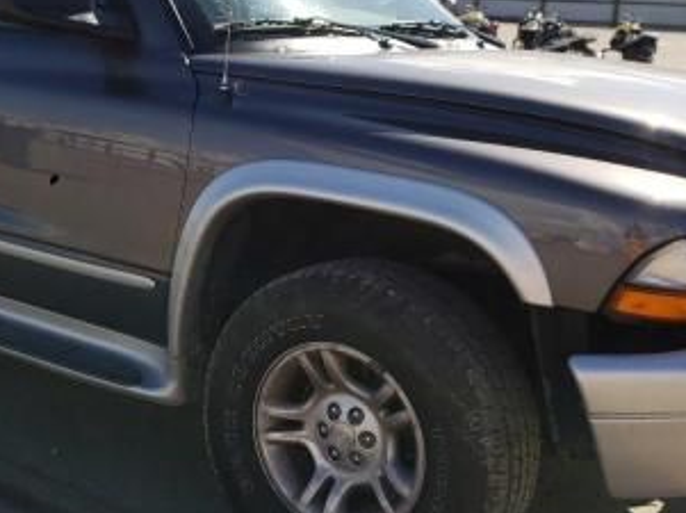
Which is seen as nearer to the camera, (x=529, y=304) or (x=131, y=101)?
(x=529, y=304)

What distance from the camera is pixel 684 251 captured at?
235cm

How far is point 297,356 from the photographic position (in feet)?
8.97

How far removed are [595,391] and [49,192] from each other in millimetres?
1607

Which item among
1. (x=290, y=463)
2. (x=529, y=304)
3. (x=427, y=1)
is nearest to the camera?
(x=529, y=304)

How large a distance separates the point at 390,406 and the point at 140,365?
30.3 inches

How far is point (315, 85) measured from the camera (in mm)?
2740

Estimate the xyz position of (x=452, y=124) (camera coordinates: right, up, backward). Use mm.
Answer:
(249, 305, -2571)

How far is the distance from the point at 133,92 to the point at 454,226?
1.01 metres

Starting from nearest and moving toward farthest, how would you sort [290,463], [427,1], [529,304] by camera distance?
1. [529,304]
2. [290,463]
3. [427,1]

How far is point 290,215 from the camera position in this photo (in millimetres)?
2927

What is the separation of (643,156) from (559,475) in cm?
144

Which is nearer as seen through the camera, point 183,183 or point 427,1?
point 183,183

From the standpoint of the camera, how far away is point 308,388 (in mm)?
2850

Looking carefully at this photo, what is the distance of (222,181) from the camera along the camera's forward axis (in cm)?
276

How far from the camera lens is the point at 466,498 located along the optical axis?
2530mm

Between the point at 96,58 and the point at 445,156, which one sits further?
the point at 96,58

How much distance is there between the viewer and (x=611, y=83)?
297 centimetres

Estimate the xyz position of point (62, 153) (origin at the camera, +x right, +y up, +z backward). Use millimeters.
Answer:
(-788, 289, -3036)

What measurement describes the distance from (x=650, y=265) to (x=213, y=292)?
3.85ft

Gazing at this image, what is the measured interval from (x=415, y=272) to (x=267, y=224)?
19.7 inches

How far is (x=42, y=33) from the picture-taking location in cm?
314

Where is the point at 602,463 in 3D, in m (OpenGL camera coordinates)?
(0.56, -0.45, -2.48)
